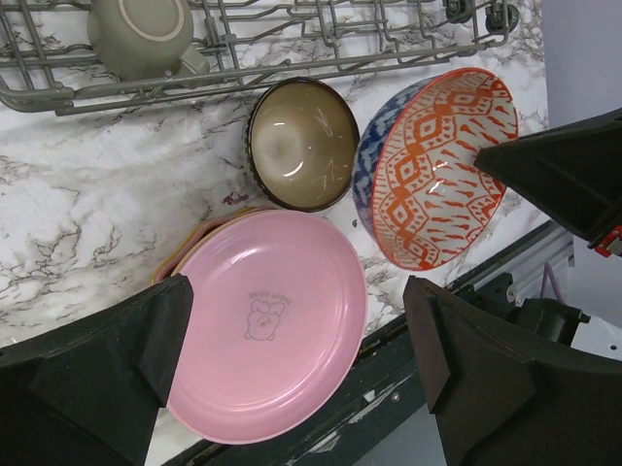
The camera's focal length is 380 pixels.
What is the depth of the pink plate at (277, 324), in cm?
32.4
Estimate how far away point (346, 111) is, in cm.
34.2
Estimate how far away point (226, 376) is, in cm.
32.0
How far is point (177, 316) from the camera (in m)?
0.136
